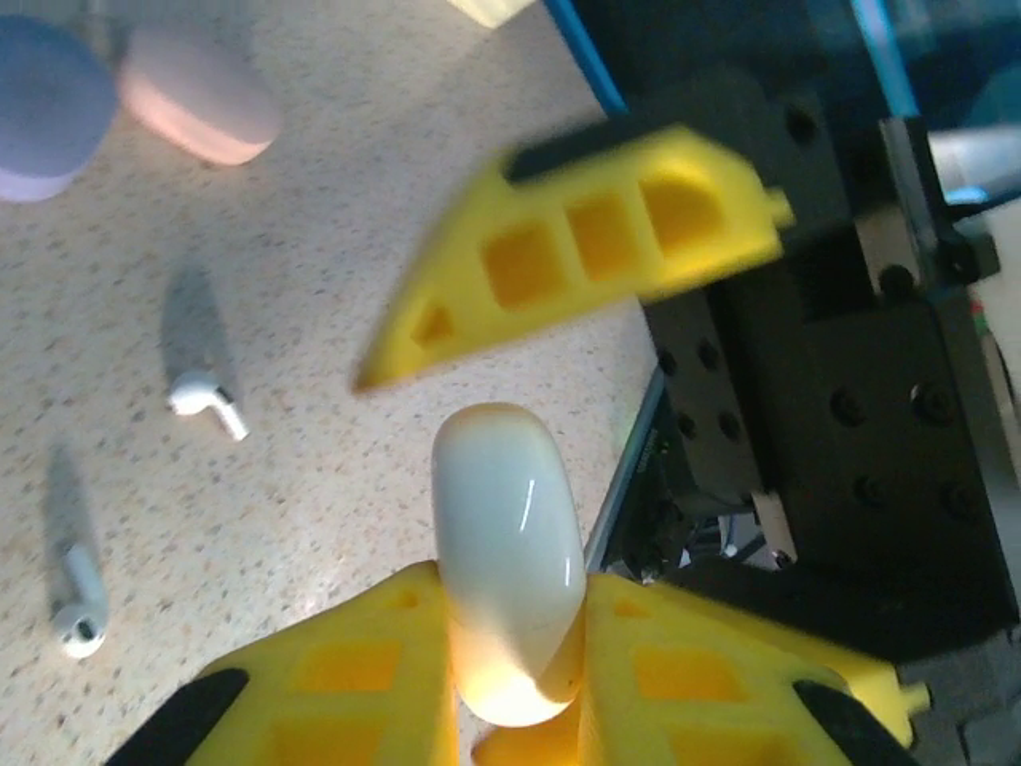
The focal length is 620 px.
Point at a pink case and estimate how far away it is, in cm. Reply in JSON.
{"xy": [200, 102], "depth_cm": 23.4}
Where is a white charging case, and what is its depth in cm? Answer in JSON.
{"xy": [506, 544], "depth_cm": 7.9}
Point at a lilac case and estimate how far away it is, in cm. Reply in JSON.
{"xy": [42, 102], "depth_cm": 19.3}
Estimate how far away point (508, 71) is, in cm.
45.4
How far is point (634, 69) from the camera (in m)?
0.600
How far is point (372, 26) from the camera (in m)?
0.355
